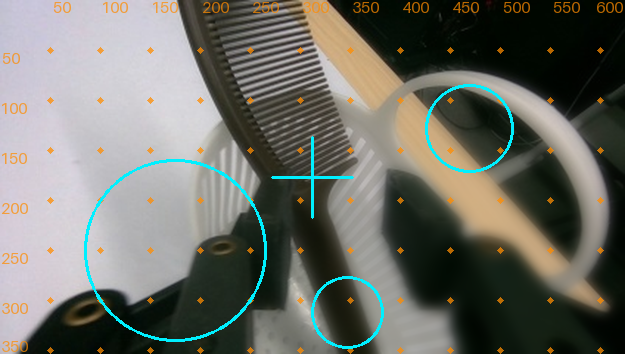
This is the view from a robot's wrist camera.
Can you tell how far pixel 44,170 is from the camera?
Approximately 18.1 centimeters.
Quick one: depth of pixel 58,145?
Approximately 19.2 centimeters.
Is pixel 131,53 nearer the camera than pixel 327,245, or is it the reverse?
Pixel 327,245.
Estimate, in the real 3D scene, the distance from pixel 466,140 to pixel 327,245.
Approximately 147.1 centimeters.
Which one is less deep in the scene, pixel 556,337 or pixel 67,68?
Pixel 556,337.
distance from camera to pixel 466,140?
Approximately 140.1 centimeters.
